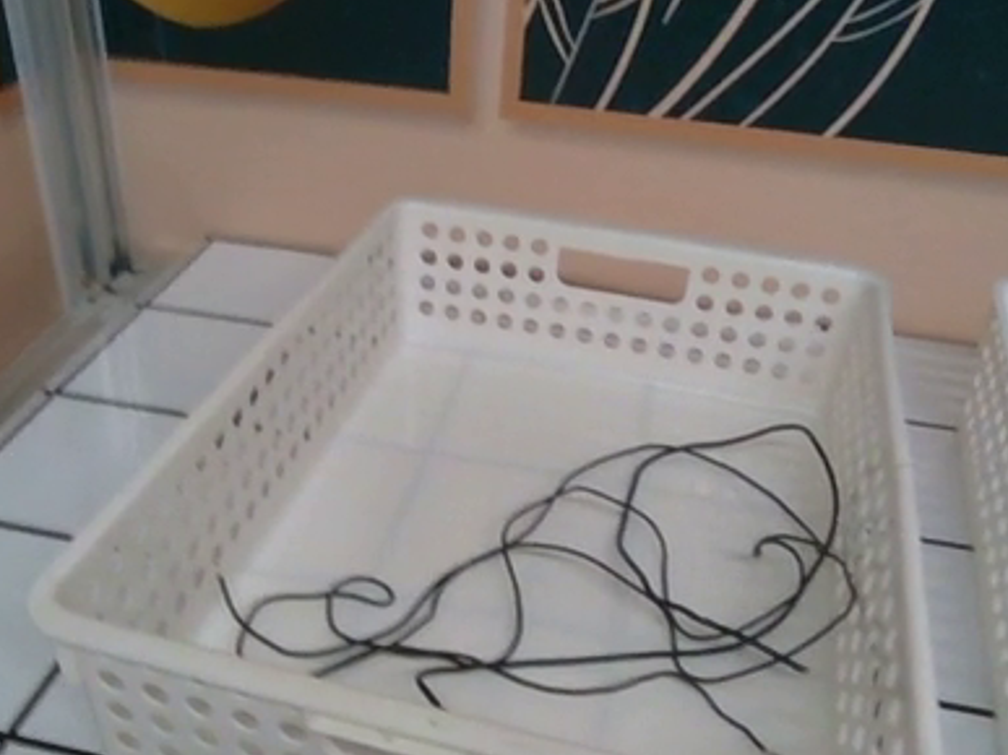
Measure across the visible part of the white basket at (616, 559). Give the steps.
Physical size ~ 25.1 cm
Edges: (174, 438), (925, 644)
Apparent size = sqrt((925 - 174)**2 + (644 - 438)**2) = 779 px
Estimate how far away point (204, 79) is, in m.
0.629
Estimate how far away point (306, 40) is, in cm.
60.3
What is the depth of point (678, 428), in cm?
51.9
